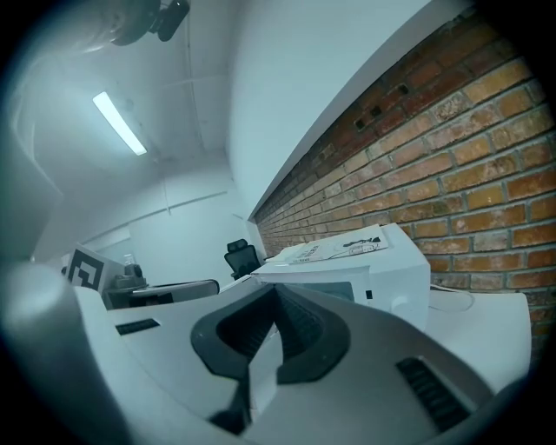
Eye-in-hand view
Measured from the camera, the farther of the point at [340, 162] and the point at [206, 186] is the point at [206, 186].
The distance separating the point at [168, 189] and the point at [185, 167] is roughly 2.0 feet.
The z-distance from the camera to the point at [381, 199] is 1.3 feet.
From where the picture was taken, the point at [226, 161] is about 8.6 feet away.
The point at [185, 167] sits 7.7 feet from the camera.
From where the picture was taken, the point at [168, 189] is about 7.2 feet away.
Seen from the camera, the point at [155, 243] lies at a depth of 6.6 feet.
